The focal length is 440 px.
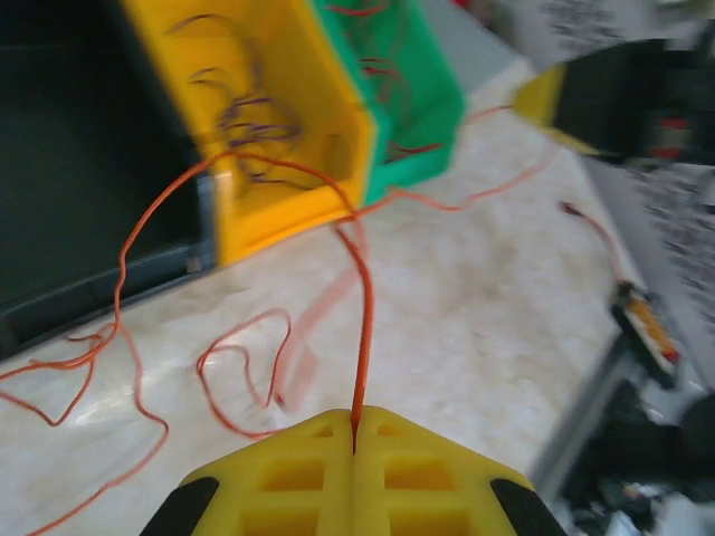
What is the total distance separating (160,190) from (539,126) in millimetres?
229

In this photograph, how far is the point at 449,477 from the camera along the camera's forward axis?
0.07m

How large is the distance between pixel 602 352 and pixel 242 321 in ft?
1.49

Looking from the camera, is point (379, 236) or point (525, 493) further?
point (379, 236)

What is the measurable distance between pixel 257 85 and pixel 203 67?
0.04m

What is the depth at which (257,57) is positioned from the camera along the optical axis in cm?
32.9

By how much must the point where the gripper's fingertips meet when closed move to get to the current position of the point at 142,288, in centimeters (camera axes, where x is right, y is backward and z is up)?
(-10.9, -13.4, 2.5)

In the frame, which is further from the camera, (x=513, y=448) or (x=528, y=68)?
(x=528, y=68)

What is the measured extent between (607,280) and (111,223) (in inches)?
23.30

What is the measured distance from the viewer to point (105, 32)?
219 mm

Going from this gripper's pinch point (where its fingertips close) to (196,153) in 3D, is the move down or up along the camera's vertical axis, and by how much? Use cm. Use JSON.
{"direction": "up", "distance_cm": 9.2}

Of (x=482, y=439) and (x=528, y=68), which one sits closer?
(x=482, y=439)

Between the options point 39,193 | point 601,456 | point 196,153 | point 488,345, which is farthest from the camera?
point 601,456

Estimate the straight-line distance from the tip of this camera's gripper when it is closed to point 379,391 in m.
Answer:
0.25

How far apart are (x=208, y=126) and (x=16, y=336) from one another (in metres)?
0.13

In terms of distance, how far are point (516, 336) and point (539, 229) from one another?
15.5cm

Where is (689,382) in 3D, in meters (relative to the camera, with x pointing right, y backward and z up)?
(0.507, -0.648, -0.165)

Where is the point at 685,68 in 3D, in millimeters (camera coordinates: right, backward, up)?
(165, -214, 100)

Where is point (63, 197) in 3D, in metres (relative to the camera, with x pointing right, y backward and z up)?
(-0.161, -0.245, 0.042)

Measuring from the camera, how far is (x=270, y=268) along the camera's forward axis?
0.31 m

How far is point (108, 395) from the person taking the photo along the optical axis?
23.3cm

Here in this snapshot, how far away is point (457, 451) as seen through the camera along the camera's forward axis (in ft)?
0.24

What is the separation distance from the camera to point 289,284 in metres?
0.32

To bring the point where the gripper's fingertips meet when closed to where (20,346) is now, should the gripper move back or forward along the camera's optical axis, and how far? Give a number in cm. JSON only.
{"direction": "forward", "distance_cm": 10.0}

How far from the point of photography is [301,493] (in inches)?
2.38

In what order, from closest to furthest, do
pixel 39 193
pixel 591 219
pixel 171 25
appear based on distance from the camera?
pixel 39 193
pixel 171 25
pixel 591 219

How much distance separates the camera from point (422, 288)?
1.276 feet
